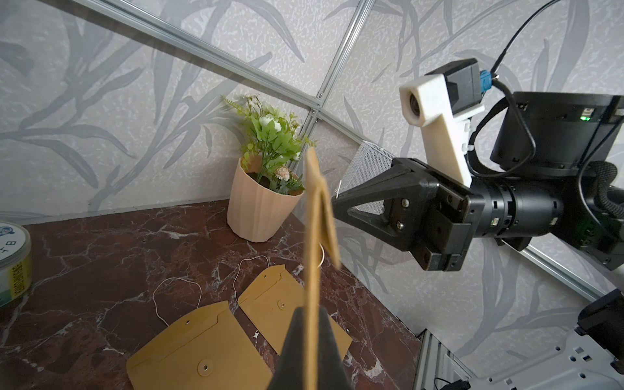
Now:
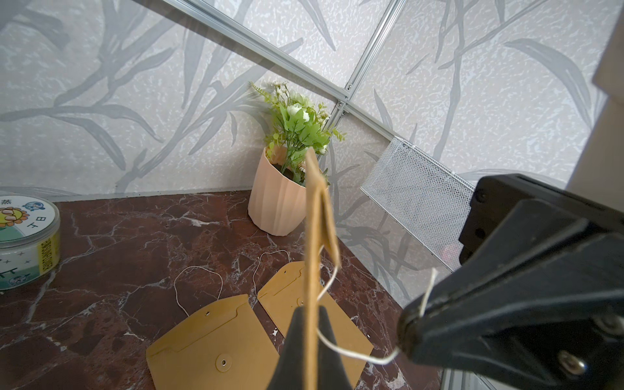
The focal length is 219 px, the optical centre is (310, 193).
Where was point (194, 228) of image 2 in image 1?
[172, 240]
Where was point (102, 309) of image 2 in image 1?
[79, 327]
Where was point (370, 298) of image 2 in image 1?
[349, 294]
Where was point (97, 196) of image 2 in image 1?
[68, 215]
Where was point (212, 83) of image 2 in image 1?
[183, 98]
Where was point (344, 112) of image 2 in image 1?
[317, 119]
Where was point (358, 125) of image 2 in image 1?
[331, 131]
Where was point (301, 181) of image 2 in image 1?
[278, 188]
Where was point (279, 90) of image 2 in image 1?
[251, 102]
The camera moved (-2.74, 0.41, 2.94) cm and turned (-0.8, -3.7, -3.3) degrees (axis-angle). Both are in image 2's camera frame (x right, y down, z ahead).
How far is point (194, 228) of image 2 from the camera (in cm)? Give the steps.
Match in image 1: (172, 240)
Lens distortion: small
Corrected for the turn = (172, 240) rotated by (0.8, 3.7, 3.3) degrees = (189, 228)
Parallax in x = 189 - 194 = -5 px, too small to triangulate
Estimated depth ~ 50.9 cm
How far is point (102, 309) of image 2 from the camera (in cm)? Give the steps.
Match in image 1: (79, 327)
Lens distortion: small, but non-square pixels can throw off triangulation
Estimated depth ~ 31.9 cm
